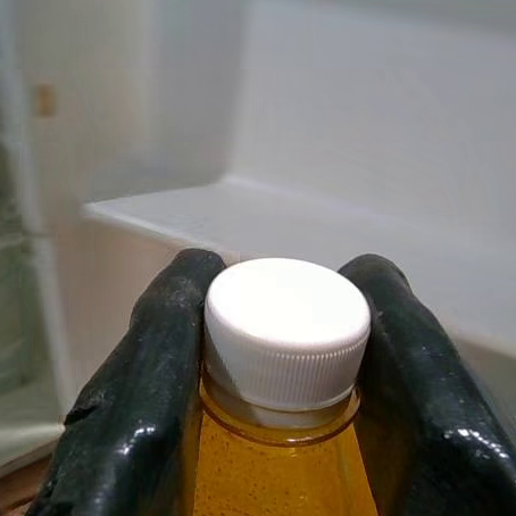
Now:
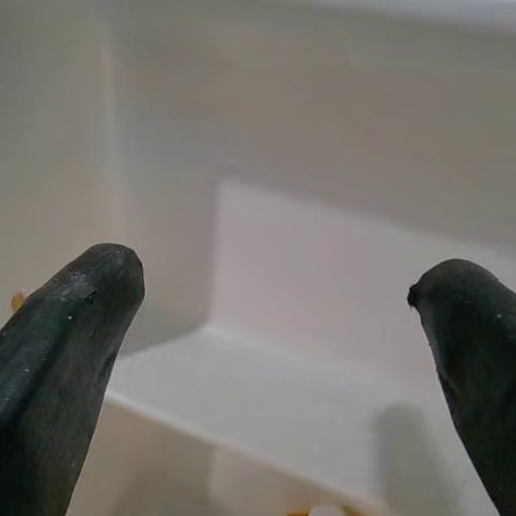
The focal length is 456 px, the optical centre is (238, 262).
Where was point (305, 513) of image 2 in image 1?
hidden
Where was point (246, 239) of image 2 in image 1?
[274, 74]
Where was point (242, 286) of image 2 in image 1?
[266, 132]
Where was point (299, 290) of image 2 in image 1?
[323, 129]
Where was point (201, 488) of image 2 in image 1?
hidden
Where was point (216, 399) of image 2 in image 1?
[237, 225]
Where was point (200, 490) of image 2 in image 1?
hidden
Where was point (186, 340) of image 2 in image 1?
[207, 184]
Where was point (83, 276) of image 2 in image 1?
on the gripper
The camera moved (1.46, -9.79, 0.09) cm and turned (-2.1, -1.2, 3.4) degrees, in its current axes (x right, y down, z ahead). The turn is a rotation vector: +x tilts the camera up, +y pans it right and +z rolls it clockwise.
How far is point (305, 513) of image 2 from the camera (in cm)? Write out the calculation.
Match in image 1: hidden, so can't triangulate
Depth by eye ≈ 35.2 cm
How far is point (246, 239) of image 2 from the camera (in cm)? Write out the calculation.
Match in image 1: (274, 74)
Lens distortion: small
Corrected for the turn = (274, 74) rotated by (2.1, 1.2, -3.4) degrees = (272, 52)
Shift in y = 52 - 239 = -187 px
Pixels from centre = 52 - 262 = -210 px
Depth = (focal length × move down - pixels from centre × move ahead) / shift = (456 × (-9.79) - (-210) × 0.09) / (-187) = (-4464.24 - (-18.9)) / (-187) = -4445.34 / (-187) = 23.8 cm
